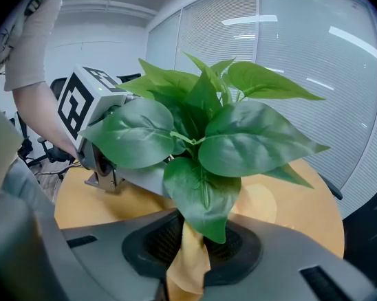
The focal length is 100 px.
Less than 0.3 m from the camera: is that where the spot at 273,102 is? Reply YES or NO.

NO.

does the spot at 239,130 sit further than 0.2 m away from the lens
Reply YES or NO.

NO.

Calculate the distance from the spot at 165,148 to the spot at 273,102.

Somewhere around 0.978 m.

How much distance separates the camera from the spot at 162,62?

About 1.448 m.

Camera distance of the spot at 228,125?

About 0.085 m.

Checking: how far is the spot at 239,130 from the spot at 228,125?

The distance is about 0.011 m.

